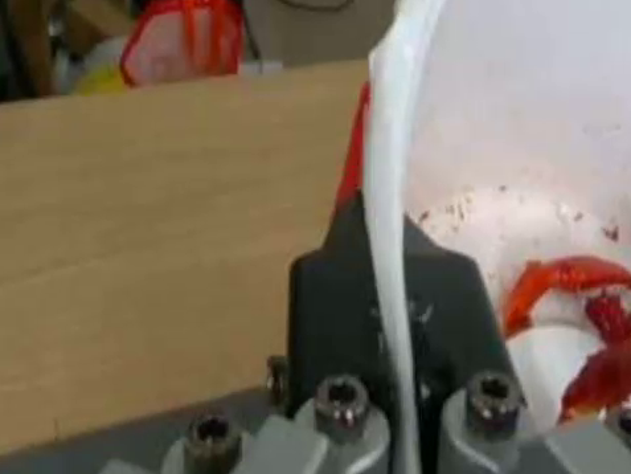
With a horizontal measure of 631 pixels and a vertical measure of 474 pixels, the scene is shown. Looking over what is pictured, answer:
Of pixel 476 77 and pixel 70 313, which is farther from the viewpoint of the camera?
pixel 70 313

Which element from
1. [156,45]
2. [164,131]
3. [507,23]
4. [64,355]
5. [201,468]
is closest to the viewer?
[201,468]

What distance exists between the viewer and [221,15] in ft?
5.048

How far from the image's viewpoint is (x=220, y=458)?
96 mm

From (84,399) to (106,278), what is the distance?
79 mm

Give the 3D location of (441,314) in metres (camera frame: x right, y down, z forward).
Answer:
(0.023, 0.011, 0.120)

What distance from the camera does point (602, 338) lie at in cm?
22.4

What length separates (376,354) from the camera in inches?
4.41

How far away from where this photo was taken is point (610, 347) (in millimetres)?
220

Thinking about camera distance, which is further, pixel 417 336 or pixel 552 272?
pixel 552 272

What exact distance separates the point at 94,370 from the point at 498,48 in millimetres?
345

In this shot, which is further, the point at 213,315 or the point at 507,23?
the point at 213,315

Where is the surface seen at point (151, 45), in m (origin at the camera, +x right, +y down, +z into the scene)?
(-0.371, -0.326, 1.458)

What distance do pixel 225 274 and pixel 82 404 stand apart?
133 mm

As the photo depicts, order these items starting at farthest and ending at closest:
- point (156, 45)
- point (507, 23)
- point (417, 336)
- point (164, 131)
point (156, 45) > point (164, 131) > point (507, 23) > point (417, 336)

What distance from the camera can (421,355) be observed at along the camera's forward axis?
11.3 centimetres

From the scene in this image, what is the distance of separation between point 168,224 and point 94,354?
0.351ft

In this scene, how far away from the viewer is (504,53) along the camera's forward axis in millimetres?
209

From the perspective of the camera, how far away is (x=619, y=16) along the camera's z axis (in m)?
0.215

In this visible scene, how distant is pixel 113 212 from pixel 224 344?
0.131 metres

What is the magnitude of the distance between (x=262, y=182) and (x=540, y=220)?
364 mm

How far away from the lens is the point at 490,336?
0.377 feet

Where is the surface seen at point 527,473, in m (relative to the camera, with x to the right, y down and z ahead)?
(0.029, 0.024, 0.089)
